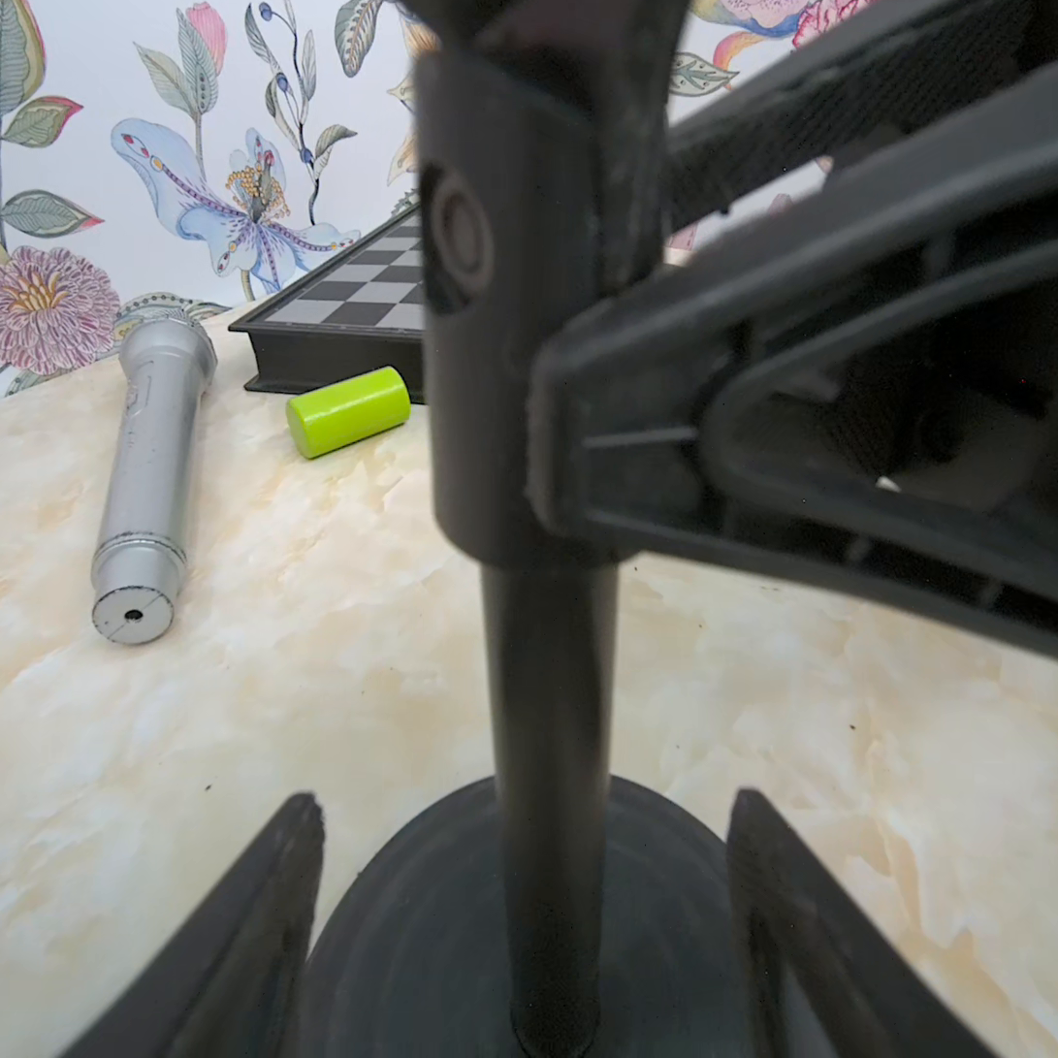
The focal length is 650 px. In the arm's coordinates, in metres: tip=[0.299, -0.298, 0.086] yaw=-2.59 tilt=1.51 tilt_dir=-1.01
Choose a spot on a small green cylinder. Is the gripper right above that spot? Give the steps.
Small green cylinder: pixel (353, 409)
Going straight down, the gripper lands at: (540, 1002)
Gap right in the image ≈ -0.091 m
Gap up in the image ≈ 0.243 m
Image right, in the arm's axes = (cos(yaw), sin(yaw)) = (cos(-2.59), sin(-2.59)) = (-0.852, -0.524)
Image up, in the arm's axes = (-sin(yaw), cos(yaw)) = (0.524, -0.852)
Move = gap right × image right + gap up × image up = -0.091 × (-0.852, -0.524) + 0.243 × (0.524, -0.852) = (0.205, -0.159) m
Goal = tip + move = (0.299, -0.298) + (0.205, -0.159) = (0.504, -0.457) m
Length of the move = √(0.205² + (-0.159)²) = 0.259 m
Lined up (within 0.02 m)? 0.259 ≥ 0.02, so no
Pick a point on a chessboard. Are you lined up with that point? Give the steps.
Chessboard: pixel (339, 324)
Going straight down, the gripper lands at: (540, 1002)
Gap right in the image ≈ -0.114 m
Gap up in the image ≈ 0.314 m
Image right, in the arm's axes = (cos(yaw), sin(yaw)) = (cos(-2.59), sin(-2.59)) = (-0.852, -0.524)
Image up, in the arm's axes = (-sin(yaw), cos(yaw)) = (0.524, -0.852)
Move = gap right × image right + gap up × image up = -0.114 × (-0.852, -0.524) + 0.314 × (0.524, -0.852) = (0.262, -0.208) m
Goal = tip + move = (0.299, -0.298) + (0.262, -0.208) = (0.561, -0.506) m
Length of the move = √(0.262² + (-0.208)²) = 0.335 m
Lined up (within 0.02 m)? 0.335 ≥ 0.02, so no
